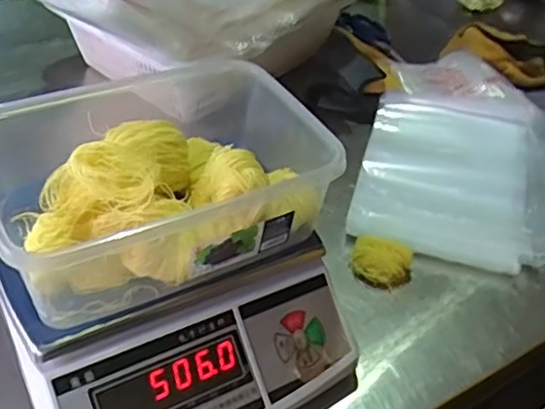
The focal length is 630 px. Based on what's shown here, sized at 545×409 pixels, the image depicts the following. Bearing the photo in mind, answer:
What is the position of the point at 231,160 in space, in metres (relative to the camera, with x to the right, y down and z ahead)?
(-0.033, -0.036, 0.508)

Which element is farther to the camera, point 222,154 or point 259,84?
point 259,84

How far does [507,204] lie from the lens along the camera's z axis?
80.5 cm

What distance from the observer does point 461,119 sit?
2.984 ft

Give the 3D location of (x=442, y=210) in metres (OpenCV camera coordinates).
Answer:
(0.212, 0.008, 0.787)

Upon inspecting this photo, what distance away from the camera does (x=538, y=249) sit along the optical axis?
738mm

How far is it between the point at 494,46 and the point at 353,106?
31.1cm

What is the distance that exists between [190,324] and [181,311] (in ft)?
0.046

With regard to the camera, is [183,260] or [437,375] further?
[437,375]

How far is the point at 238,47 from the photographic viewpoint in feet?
2.443

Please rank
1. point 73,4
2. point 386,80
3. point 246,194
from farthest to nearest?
point 386,80 > point 73,4 > point 246,194

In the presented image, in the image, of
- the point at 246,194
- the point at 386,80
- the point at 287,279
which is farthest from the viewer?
the point at 386,80

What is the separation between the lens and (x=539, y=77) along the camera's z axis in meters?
1.049

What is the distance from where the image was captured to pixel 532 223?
2.540 ft

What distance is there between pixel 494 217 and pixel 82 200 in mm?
514

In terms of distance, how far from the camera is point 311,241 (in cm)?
58.1

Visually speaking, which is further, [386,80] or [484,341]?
[386,80]

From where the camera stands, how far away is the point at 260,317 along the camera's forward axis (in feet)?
1.805

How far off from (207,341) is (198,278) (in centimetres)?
5.6

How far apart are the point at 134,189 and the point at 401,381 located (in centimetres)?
32.0

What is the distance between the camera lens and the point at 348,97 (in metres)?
0.925

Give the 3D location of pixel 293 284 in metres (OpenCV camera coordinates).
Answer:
(0.019, 0.072, 0.569)

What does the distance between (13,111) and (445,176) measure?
0.541m
